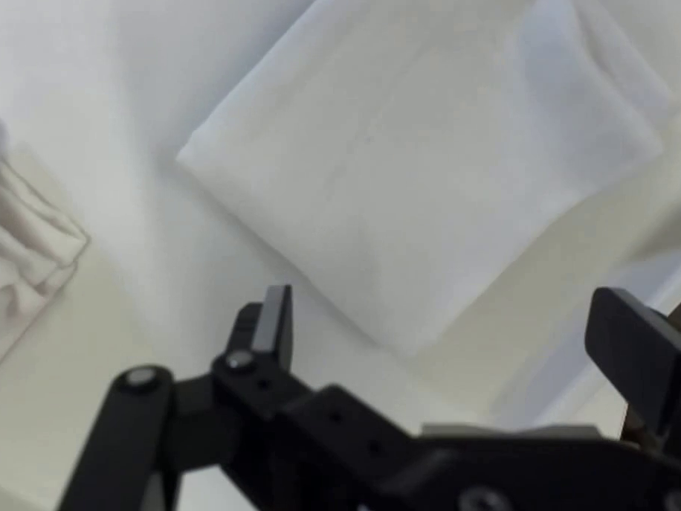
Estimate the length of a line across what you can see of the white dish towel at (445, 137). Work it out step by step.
True span ≈ 14.7 cm
Edges: (313, 4), (540, 232)
Apparent span = √((540 − 313)² + (232 − 4)²) = 322 px
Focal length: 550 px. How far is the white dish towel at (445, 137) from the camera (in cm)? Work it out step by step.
Distance from the camera = focal length × true span ÷ apparent span = 550 × 14.7 ÷ 322 = 25.1 cm
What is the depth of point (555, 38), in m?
0.24
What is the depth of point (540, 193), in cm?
25.4
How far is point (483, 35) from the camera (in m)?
0.24
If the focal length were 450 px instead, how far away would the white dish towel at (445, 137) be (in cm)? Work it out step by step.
Distance from the camera = focal length × true span ÷ apparent span = 450 × 14.7 ÷ 322 = 20.5 cm
